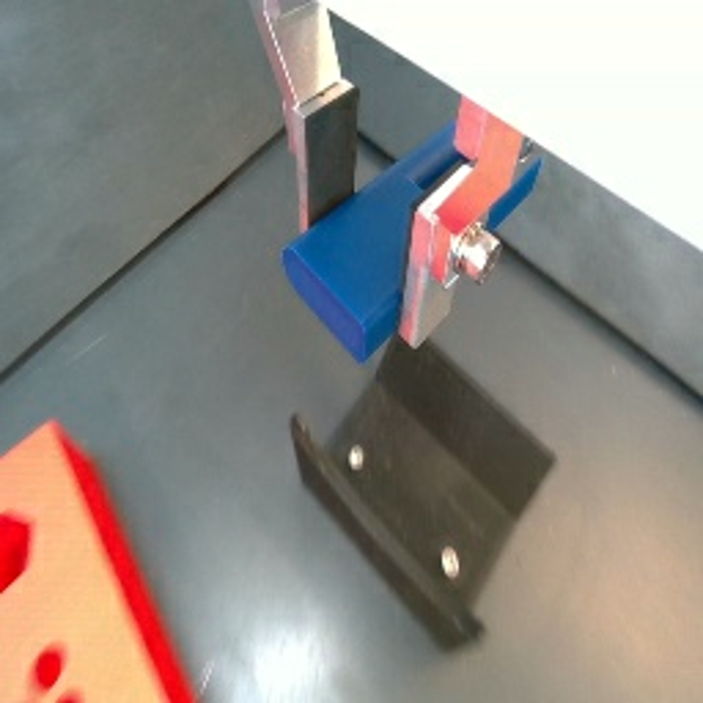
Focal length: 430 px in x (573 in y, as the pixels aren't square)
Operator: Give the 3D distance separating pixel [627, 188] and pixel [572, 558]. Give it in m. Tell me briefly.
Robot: 0.26 meters or so.
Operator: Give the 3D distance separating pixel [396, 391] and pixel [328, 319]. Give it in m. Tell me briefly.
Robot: 0.17 meters or so.
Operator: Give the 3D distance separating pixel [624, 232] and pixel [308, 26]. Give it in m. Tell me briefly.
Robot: 0.30 meters or so.
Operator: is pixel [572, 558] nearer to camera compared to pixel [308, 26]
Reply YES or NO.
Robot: NO
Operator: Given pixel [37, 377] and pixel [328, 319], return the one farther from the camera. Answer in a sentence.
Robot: Pixel [37, 377] is deeper.
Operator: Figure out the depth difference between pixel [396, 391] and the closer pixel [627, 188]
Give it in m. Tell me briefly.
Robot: 0.24 meters, approximately.
